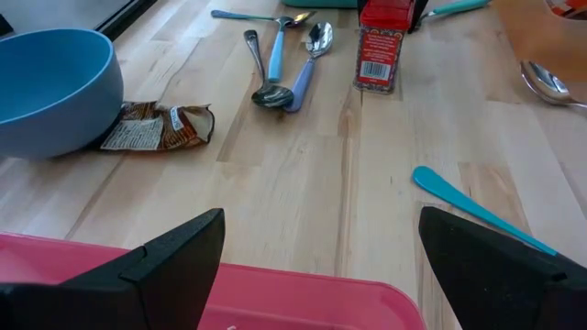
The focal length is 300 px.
- Which side of the frame, right or left, is free of the crumpled brown wrapper @ (157, 126)?
= right
- Should the camera pan left to bring the crumpled brown wrapper @ (157, 126) to the centre of the shot?
= yes
